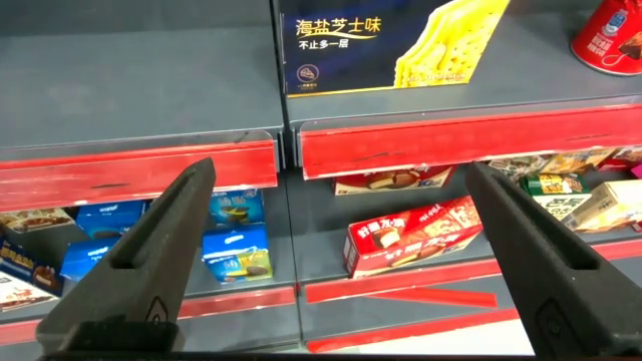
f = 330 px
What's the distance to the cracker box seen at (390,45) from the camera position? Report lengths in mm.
221
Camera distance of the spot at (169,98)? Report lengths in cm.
23.4
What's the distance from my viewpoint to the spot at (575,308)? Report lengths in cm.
7.1
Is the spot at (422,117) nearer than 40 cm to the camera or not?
Yes
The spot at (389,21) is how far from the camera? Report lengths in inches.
8.2
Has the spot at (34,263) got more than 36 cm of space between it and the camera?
Yes
